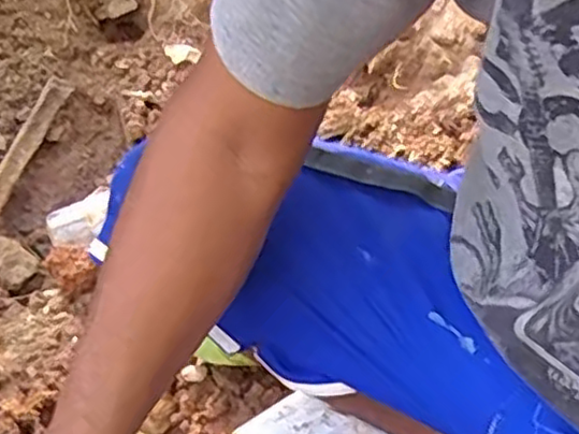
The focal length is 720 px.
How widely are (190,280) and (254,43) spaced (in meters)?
0.14

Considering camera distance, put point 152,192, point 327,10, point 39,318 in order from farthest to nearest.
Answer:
point 39,318 > point 152,192 > point 327,10

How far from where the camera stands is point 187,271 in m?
0.41

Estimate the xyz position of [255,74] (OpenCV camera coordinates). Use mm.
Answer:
(-17, -71, 361)

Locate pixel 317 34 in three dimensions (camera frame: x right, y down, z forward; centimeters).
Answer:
(1.3, -8.5, 33.8)

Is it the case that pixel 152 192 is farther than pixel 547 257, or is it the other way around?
pixel 152 192

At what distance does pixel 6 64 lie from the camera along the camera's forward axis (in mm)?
943

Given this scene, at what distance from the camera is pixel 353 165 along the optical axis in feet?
1.80

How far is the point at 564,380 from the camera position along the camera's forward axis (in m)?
0.37

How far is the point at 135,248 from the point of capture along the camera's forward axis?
0.42 metres

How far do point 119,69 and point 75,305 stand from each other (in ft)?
1.22

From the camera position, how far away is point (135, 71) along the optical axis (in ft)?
3.37

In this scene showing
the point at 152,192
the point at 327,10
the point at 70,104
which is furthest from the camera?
the point at 70,104

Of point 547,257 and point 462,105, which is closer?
point 547,257

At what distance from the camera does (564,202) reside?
0.32 m

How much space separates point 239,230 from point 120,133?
0.62 m

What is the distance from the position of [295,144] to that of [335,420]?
0.30 meters

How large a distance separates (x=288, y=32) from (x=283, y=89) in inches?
1.27

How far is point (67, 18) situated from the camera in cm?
100.4

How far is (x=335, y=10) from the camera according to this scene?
1.077ft

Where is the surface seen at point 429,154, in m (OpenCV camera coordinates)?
(0.164, -0.074, 0.853)

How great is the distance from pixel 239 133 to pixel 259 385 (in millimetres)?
408
